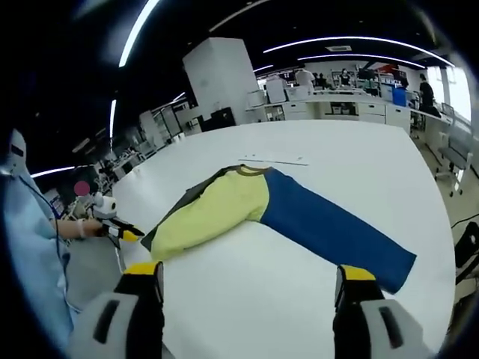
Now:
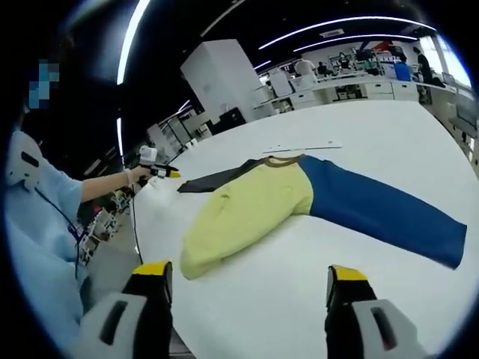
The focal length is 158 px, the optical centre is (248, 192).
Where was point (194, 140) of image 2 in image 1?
[182, 135]
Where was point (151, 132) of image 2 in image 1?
[143, 118]
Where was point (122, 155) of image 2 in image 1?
[111, 138]
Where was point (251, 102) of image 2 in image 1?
[244, 103]
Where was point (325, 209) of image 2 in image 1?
[275, 219]
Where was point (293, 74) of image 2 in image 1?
[292, 82]
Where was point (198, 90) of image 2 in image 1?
[195, 83]
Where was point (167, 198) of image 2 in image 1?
[147, 188]
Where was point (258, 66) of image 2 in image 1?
[259, 68]
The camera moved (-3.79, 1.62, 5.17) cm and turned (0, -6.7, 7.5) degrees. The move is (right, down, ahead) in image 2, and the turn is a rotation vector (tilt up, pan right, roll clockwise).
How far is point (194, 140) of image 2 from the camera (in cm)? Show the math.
In image 1: (182, 135)
Lens distortion: too large to triangulate
Estimated depth ≈ 176.4 cm
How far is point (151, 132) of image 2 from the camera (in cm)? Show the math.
In image 1: (143, 118)
Lens distortion: too large to triangulate
Estimated depth ≈ 495.0 cm
